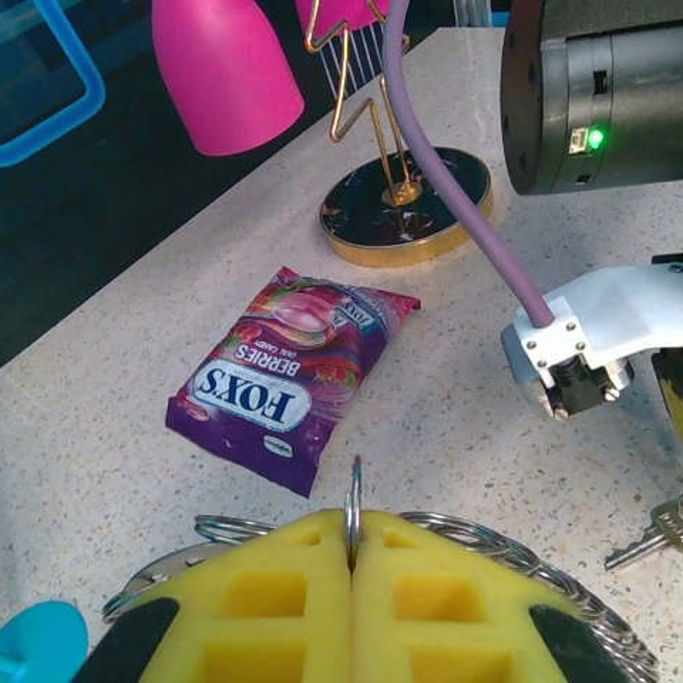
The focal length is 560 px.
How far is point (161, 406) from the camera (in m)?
0.429
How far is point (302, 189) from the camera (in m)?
0.592
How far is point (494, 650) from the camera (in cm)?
5.8
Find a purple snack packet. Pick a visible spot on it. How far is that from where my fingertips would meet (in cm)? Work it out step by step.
Where the fingertips would meet: at (353, 544), depth ≈ 9.3 cm
Purple snack packet: at (262, 404), depth ≈ 36.4 cm
Ahead = object depth - fingertip depth = 36.4 - 9.3 = 27.1 cm
Right of the fingertips ≈ -5.6 cm
Down from the fingertips ≈ 0.8 cm
Total distance = √(ahead² + right² + down²) = √(27.1² + (-5.6)² + 0.8²) = 27.7 cm
